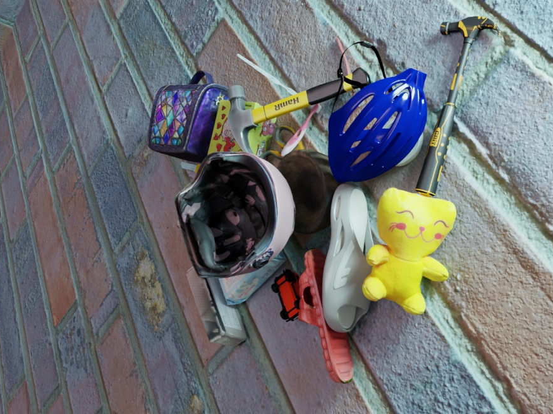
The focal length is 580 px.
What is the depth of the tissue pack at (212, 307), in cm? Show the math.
Opposite edges: (192, 268), (220, 344)
Real size parallel to the image plane ≈ 17.6 cm
Size in the image = √((220 − 192)² + (344 − 268)²) = 81 px
Distance from the camera = focal length × real size ÷ size in the image = 580 × 17.6 ÷ 81 = 126.0 cm
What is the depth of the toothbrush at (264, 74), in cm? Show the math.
Opposite edges: (236, 54), (294, 94)
Real size parallel to the image plane ≈ 14.8 cm
Size in the image = √((294 − 236)² + (94 − 54)²) = 70 px
Distance from the camera = focal length × real size ÷ size in the image = 580 × 14.8 ÷ 70 = 122.6 cm
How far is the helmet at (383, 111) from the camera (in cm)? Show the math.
Opposite edges: (363, 41), (363, 181)
Real size parallel to the image plane ≈ 24.5 cm
Size in the image = 181 − 41 = 140 px
Distance from the camera = focal length × real size ÷ size in the image = 580 × 24.5 ÷ 140 = 101.5 cm
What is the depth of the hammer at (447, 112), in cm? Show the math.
Opposite edges: (483, 16), (416, 192)
Real size parallel to the image plane ≈ 31.8 cm
Size in the image = √((483 − 416)² + (192 − 16)²) = 188 px
Distance from the camera = focal length × real size ÷ size in the image = 580 × 31.8 ÷ 188 = 98.1 cm
